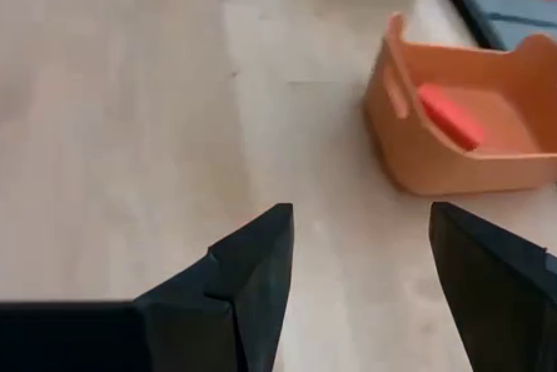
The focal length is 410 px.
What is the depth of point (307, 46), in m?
0.39
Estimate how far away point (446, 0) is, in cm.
52.9
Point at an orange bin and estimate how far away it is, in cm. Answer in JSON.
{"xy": [527, 94], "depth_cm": 41.1}
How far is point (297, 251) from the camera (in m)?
0.27
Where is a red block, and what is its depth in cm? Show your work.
Pixel: (454, 122)
Edge pixels: (417, 89), (478, 143)
Size in the image = sqrt((478 - 417)^2 + (143 - 89)^2) = 81 px
Real size ≈ 7.6 cm
Depth = focal length * real size / size in the image = 410 * 7.6 / 81 = 38.5 cm
